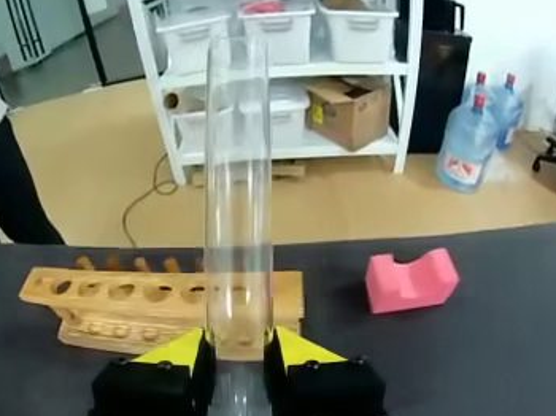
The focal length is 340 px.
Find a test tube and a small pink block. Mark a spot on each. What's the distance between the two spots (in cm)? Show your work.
Test tube: pixel (237, 126), depth ≈ 11.4 cm
Small pink block: pixel (421, 283), depth ≈ 28.0 cm
Gap in the image plane ≈ 19.1 cm
Depth gap = 28.0 - 11.4 = 16.6 cm
Total distance = sqrt(gap in the image plane^2 + depth gap^2) = sqrt(19.1^2 + 16.6^2) = 25.3 cm
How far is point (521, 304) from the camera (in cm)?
26.3
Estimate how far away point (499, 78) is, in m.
1.607
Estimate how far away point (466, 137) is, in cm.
128.3
